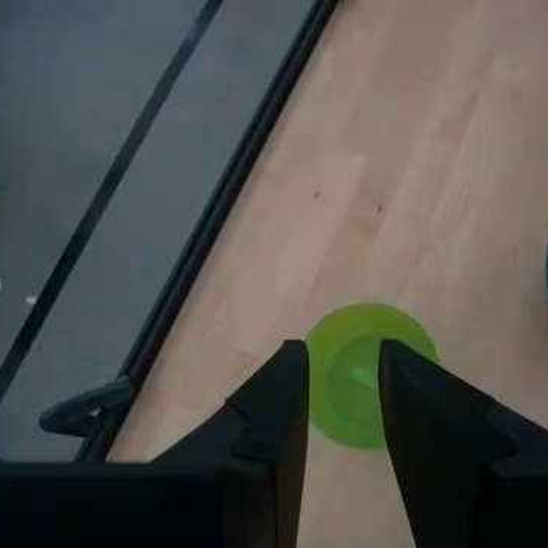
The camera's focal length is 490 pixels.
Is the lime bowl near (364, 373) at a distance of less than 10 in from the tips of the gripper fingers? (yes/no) No.
